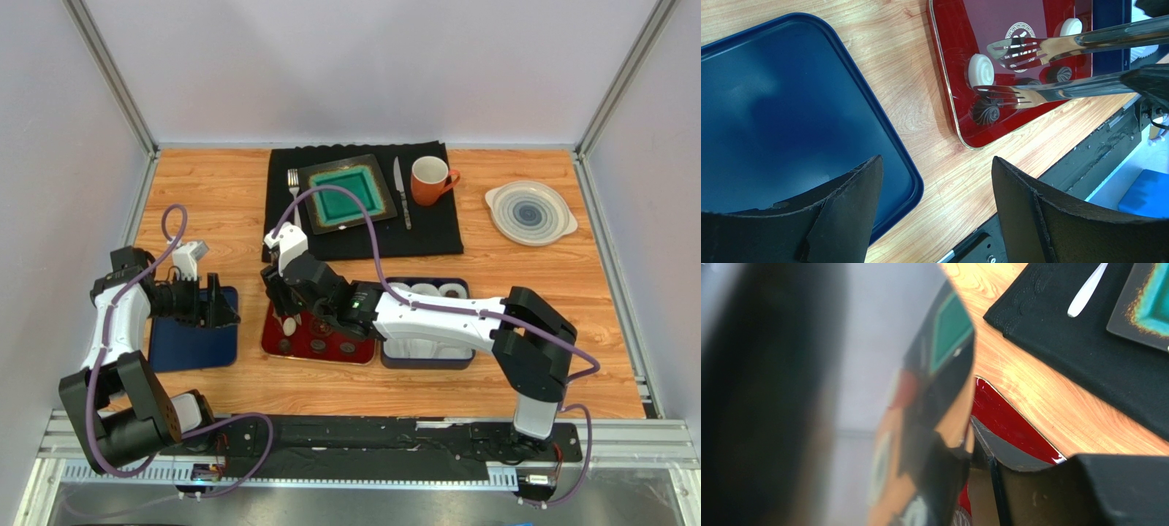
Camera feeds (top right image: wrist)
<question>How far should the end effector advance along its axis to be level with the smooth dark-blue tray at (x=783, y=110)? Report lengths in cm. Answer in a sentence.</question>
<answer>Looking down the gripper's axis, the fingertips are behind the smooth dark-blue tray at (x=783, y=110) by 4.0 cm.</answer>
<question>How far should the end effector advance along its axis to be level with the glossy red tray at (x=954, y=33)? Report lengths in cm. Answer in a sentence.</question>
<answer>Looking down the gripper's axis, the fingertips are behind the glossy red tray at (x=954, y=33) by 13.9 cm.</answer>
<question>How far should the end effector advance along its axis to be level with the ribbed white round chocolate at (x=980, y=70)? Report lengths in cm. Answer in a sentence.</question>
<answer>Looking down the gripper's axis, the fingertips are behind the ribbed white round chocolate at (x=980, y=70) by 12.3 cm.</answer>
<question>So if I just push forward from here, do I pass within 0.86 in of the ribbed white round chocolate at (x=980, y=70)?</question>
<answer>No</answer>
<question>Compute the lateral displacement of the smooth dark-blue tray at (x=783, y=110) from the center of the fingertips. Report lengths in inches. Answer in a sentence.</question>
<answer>The sideways correction needed to align the end effector with the smooth dark-blue tray at (x=783, y=110) is 4.4 in left.</answer>
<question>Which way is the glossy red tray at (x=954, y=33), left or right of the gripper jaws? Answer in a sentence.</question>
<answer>Compared with the jaws, the glossy red tray at (x=954, y=33) is off to the right.</answer>
